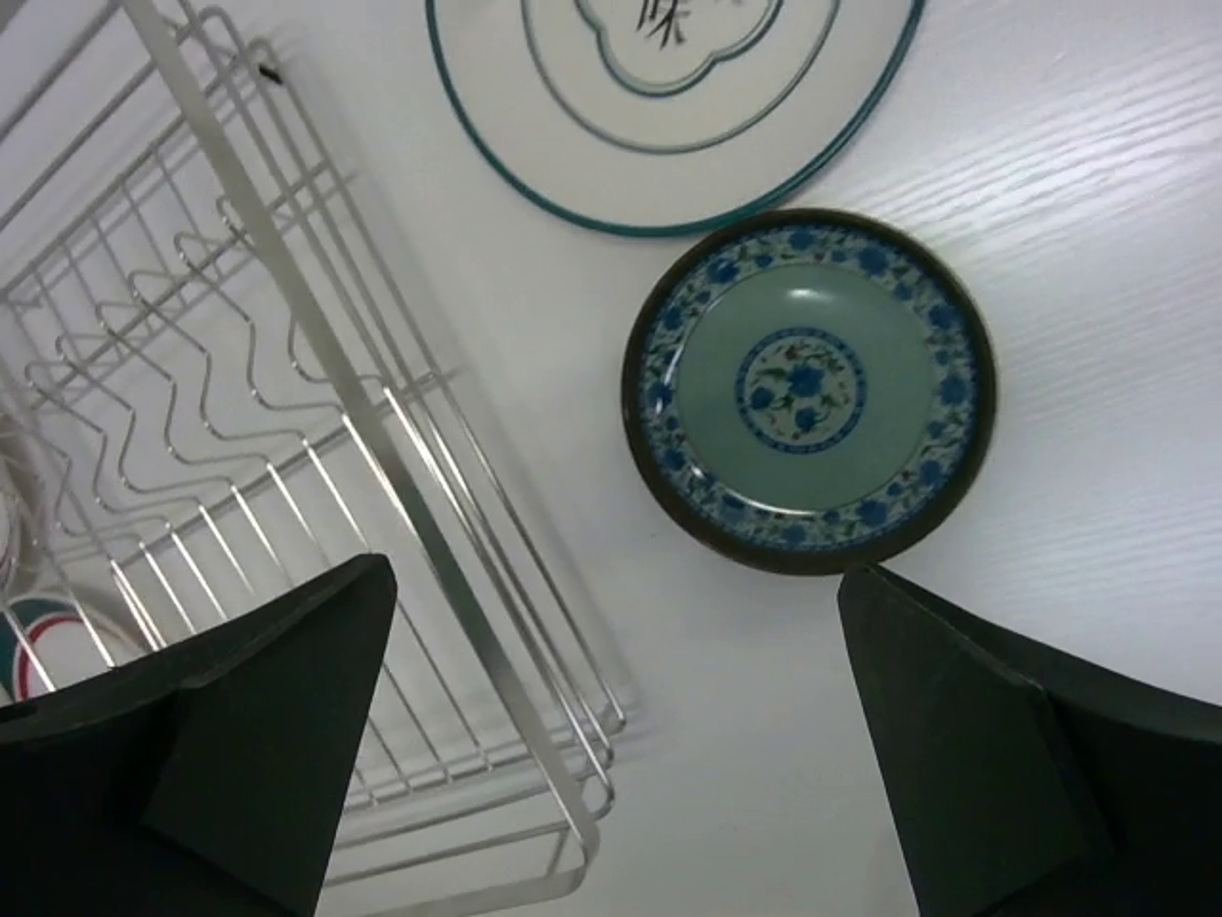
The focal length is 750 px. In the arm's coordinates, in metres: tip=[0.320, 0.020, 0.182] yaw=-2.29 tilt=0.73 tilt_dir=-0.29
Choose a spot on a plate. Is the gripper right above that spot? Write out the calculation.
Plate: pixel (808, 392)
Spot straight below the gripper: (770, 430)
Offset right in the picture ≈ 0.015 m
Offset up in the picture ≈ 0.017 m
Picture right, in the arm's axes = (cos(yaw), sin(yaw)) = (cos(-2.29), sin(-2.29)) = (-0.659, -0.752)
Picture up, in the arm's axes = (-sin(yaw), cos(yaw)) = (0.752, -0.659)
Move = offset right * picture right + offset up * picture up = 0.015 * (-0.659, -0.752) + 0.017 * (0.752, -0.659) = (0.003, -0.022) m
Goal = tip + move = (0.320, 0.020) + (0.003, -0.022) = (0.323, -0.002) m
Distance to move = sqrt(0.003^2 + (-0.022)^2) = 0.022 m
Lined up (within 0.02 m)? 0.022 >= 0.02, so no
